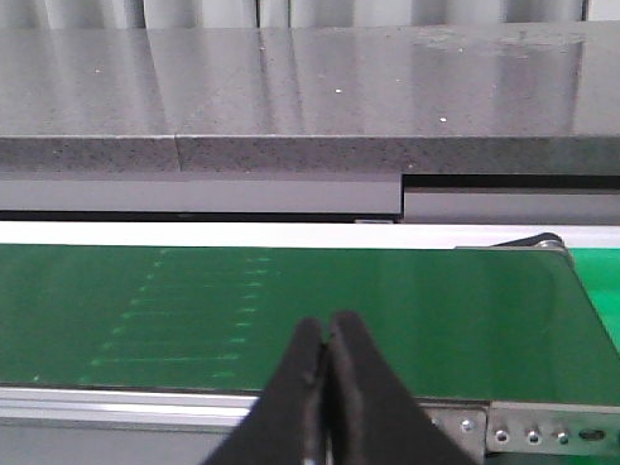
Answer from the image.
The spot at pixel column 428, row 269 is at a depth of 41 centimetres.
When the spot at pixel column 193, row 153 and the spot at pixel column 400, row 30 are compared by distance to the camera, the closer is the spot at pixel column 193, row 153.
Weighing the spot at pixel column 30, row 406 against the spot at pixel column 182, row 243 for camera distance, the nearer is the spot at pixel column 30, row 406.
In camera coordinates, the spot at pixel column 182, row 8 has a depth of 121 centimetres.
